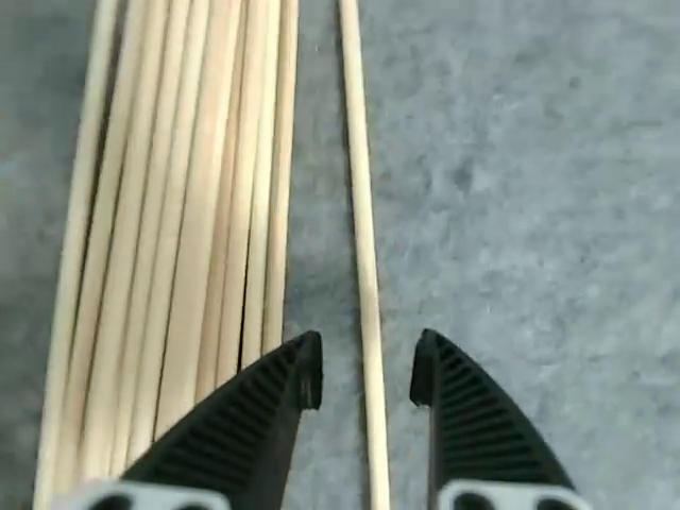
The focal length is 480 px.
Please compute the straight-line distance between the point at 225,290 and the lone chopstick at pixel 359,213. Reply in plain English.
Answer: Measured in 3D, the distance from the point at 225,290 to the lone chopstick at pixel 359,213 is 4.8 cm.
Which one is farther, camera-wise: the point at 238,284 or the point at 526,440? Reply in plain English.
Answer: From the camera's viewpoint, the farther of the point at 238,284 and the point at 526,440 is the point at 238,284.
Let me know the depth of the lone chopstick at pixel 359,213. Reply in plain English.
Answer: The camera's distance to the lone chopstick at pixel 359,213 comes out to 14.9 cm.
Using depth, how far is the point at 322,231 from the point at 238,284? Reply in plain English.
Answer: The segment joining the point at 322,231 and the point at 238,284 has a length of 3.1 cm.
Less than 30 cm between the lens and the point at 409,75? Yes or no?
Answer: yes
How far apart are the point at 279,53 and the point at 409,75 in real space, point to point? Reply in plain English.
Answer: Measured in 3D, the distance from the point at 279,53 to the point at 409,75 is 4.2 cm.
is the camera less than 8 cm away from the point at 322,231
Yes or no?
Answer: no
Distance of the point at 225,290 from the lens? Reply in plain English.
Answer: Relative to the camera, the point at 225,290 sits at a depth of 14.9 cm.
